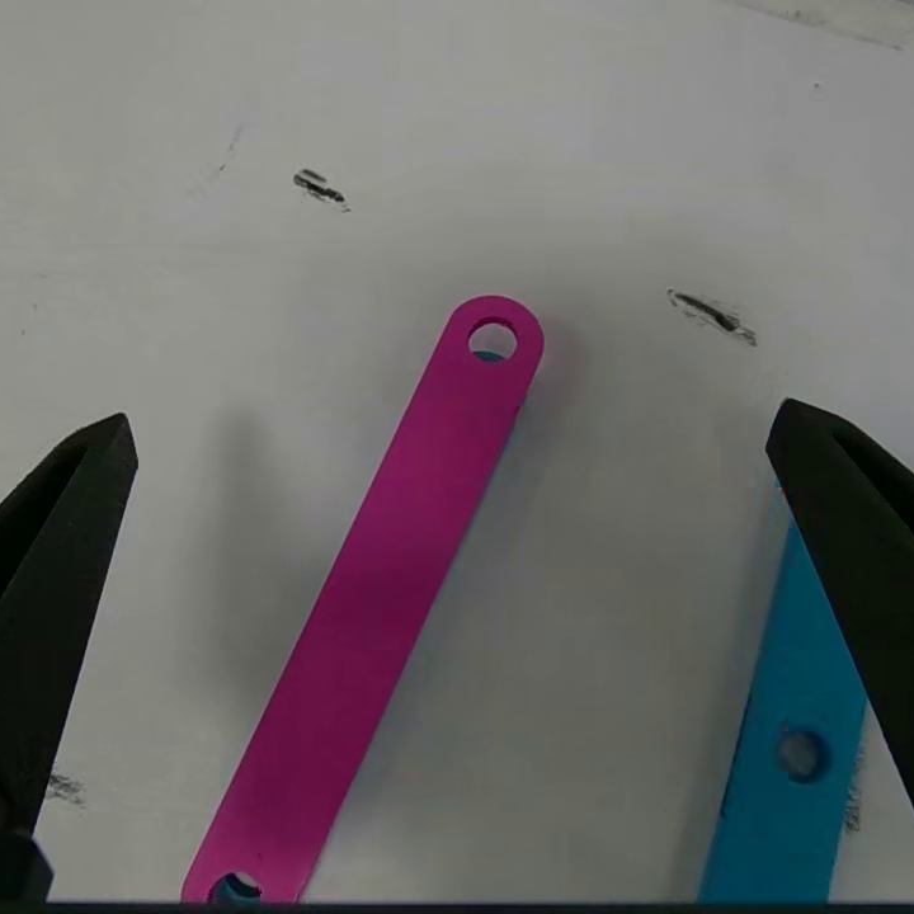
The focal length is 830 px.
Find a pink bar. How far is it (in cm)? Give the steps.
Position in the image: (328, 702)
Edges: (323, 588), (418, 632)
Apparent span = √((418 - 323)² + (632 - 588)²) = 105 px
Real span ≈ 1.9 cm
Depth = focal length · real span / apparent span = 830 · 1.9 / 105 = 15.0 cm
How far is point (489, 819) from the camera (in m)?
0.15
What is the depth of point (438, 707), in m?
0.16
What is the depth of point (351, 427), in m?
0.17
